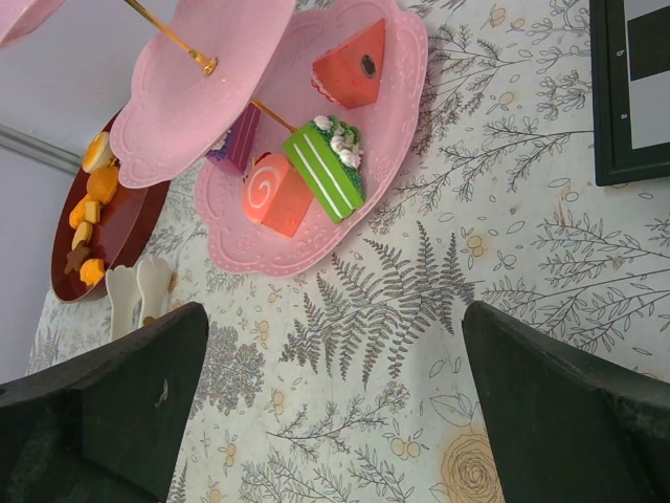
Comparing the pink roll at pixel (270, 196) and the point at (395, 361), the smaller distance from the camera belongs to the point at (395, 361).
Between the green striped slice at pixel (325, 168) and the point at (82, 442), the one more in the foreground is the point at (82, 442).
The camera sees the red wedge at pixel (349, 64) at a depth of 13.2 in.
The depth of the point at (175, 200) is 20.9 in.
From the camera's viewpoint, the farther of the point at (384, 324) and the point at (544, 171) is the point at (384, 324).
